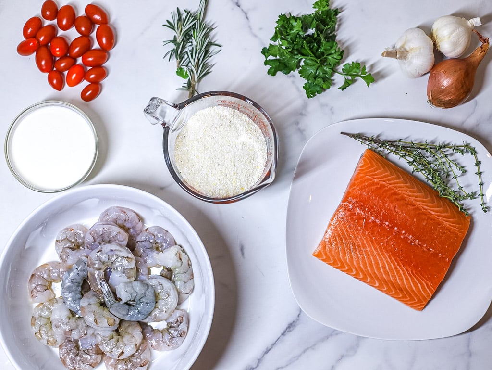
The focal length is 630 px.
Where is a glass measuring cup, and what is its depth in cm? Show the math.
Position in the image: (202, 102)
Endpoints: (144, 108), (276, 159)
Span in the image = √((276 − 144)² + (159 − 108)²) = 142 px
Actual span ≈ 15.0 cm
Depth = focal length × actual span / span in the image = 630 × 15.0 / 142 = 66.5 cm
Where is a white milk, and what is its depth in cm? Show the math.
Position in the image: (52, 147)
Endpoints: (11, 164), (93, 131)
Span in the image = √((93 − 11)² + (164 − 131)²) = 88 px
Actual span ≈ 9.9 cm
Depth = focal length × actual span / span in the image = 630 × 9.9 / 88 = 70.9 cm
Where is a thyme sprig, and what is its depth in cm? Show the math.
Position in the image: (432, 164)
Endpoints: (342, 132), (482, 188)
Span in the image = √((482 − 342)² + (188 − 132)²) = 151 px
Actual span ≈ 17.0 cm
Depth = focal length × actual span / span in the image = 630 × 17.0 / 151 = 70.9 cm
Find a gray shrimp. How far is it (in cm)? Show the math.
Position in the image: (74, 285)
Endpoints: (70, 309), (79, 259)
Span in the image = √((79 − 70)² + (309 − 259)²) = 51 px
Actual span ≈ 5.5 cm
Depth = focal length × actual span / span in the image = 630 × 5.5 / 51 = 67.9 cm
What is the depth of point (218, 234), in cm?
72.7
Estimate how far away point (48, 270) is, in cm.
70.3
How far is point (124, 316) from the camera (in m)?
0.675
